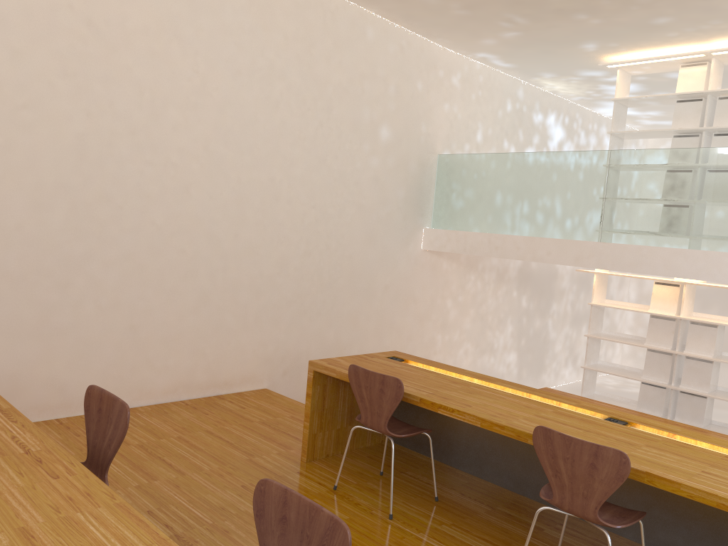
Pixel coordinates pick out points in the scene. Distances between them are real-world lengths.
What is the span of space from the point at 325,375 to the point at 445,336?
11.2ft

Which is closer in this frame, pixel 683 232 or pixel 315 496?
pixel 315 496

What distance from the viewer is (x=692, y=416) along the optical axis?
5.83m

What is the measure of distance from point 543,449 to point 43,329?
3149mm

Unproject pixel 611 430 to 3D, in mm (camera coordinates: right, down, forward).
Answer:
(1107, 704, 2817)

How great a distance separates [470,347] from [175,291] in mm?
3848

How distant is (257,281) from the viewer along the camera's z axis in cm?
511

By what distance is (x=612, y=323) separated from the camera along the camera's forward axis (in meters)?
10.0

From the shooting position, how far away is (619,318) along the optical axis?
1018 centimetres

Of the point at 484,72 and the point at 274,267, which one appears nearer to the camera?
the point at 274,267

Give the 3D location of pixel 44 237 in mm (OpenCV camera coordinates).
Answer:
(-1995, -224, 3936)

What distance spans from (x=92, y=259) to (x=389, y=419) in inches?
91.4

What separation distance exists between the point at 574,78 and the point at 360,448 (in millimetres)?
5172

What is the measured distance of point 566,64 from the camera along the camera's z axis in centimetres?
663

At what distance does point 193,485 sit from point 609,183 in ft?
13.0

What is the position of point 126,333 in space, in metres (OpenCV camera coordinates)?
(-1.65, 0.42, 4.38)

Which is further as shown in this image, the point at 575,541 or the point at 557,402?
the point at 557,402

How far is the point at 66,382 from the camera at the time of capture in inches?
163

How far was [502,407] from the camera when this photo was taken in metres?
3.05

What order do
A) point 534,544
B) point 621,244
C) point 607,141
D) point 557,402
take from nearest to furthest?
1. point 534,544
2. point 557,402
3. point 621,244
4. point 607,141

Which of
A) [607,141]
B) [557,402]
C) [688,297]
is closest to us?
[557,402]

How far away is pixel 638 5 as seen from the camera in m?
4.89

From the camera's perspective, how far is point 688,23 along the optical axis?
517 centimetres
